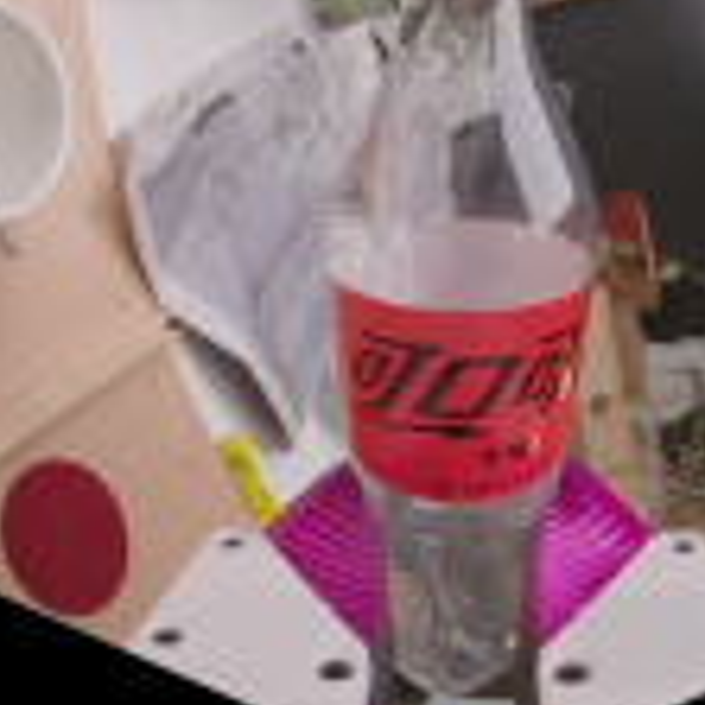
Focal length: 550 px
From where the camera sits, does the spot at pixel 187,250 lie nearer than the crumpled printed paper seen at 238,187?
Yes.
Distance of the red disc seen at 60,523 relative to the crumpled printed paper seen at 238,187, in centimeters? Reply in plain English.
Between the crumpled printed paper seen at 238,187 and the red disc seen at 60,523, the distance is 30.0 cm.
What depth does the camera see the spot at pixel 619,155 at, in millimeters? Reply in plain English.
The distance from the camera to the spot at pixel 619,155 is 1991 mm.
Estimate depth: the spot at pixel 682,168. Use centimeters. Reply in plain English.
The z-distance from the camera to the spot at pixel 682,168 is 191.8 cm.
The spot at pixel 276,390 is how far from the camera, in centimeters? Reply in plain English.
Relative to the camera, the spot at pixel 276,390 sits at a depth of 40.6 cm.
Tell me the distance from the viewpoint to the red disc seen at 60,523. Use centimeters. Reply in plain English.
Seen from the camera, the red disc seen at 60,523 lies at a depth of 26.0 cm.
